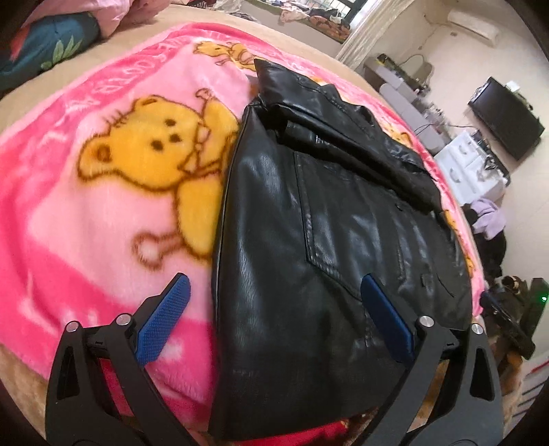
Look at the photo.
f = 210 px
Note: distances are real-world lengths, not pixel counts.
<question>Determine the distance from the spot at [198, 212] to the spot at [183, 350]. No need to be exact.</question>
<answer>0.09m.</answer>
<question>Please tell me the depth of the spot at [323, 330] as seen from the camera. No need to be exact.</question>
<answer>0.12m.</answer>
<question>The spot at [338, 225] or the spot at [198, 212]: which one is nearer the camera?</question>
<answer>The spot at [198, 212].</answer>
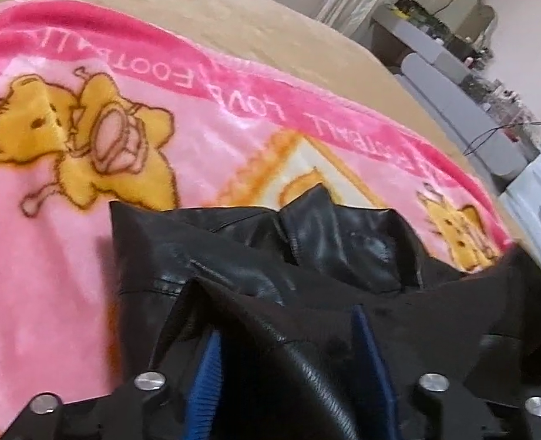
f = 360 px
<question>Determine the distance from the spot at [484, 179] to the spot at [61, 286]. No need to be exact.</question>
<answer>1.79m.</answer>
<question>Please tell me the depth of the spot at [370, 13] as seen from the camera. No need to be exact.</question>
<answer>2.51m.</answer>
<question>The spot at [15, 131] or the spot at [484, 179]: which one is nearer the camera?</question>
<answer>The spot at [15, 131].</answer>
